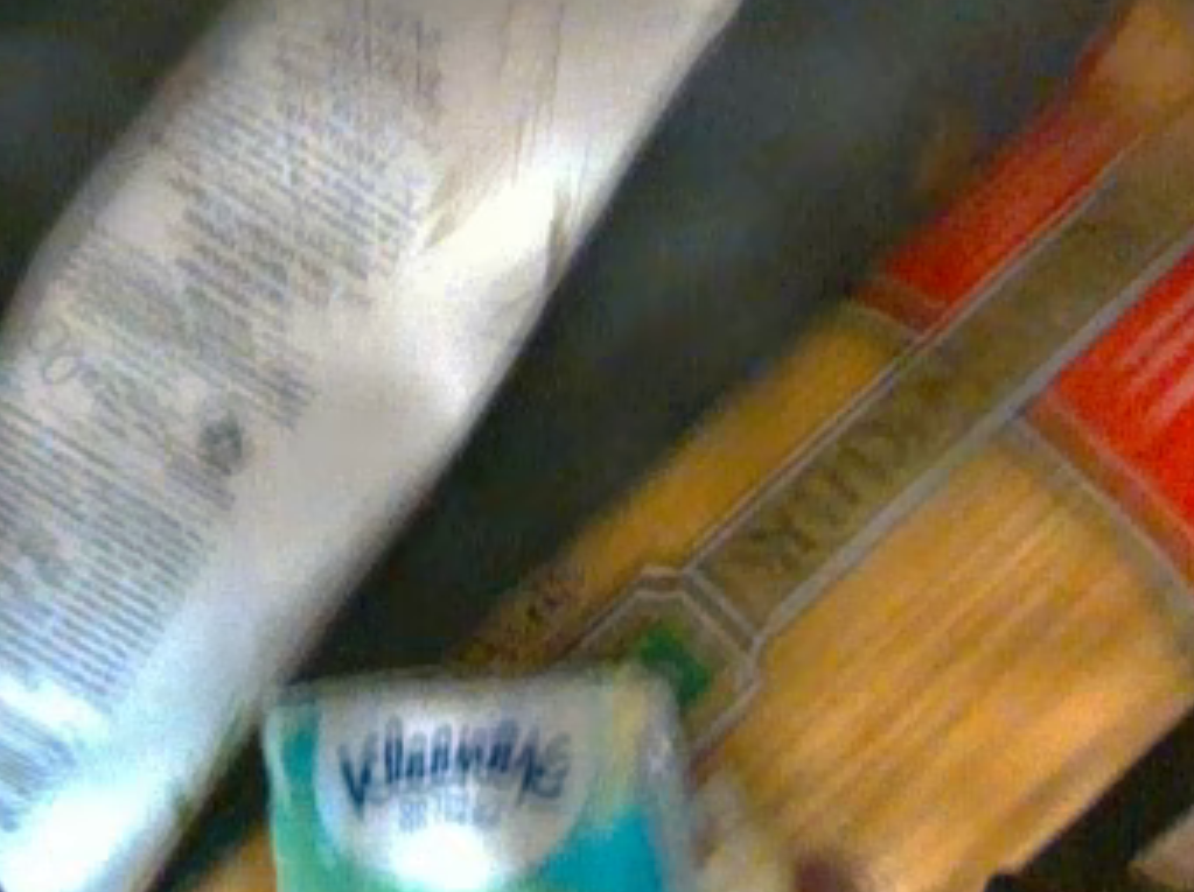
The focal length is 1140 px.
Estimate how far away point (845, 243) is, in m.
0.19
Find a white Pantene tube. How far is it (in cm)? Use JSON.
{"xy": [327, 225], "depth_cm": 16.9}
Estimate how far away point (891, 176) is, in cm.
19.4
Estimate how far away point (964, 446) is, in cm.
17.1
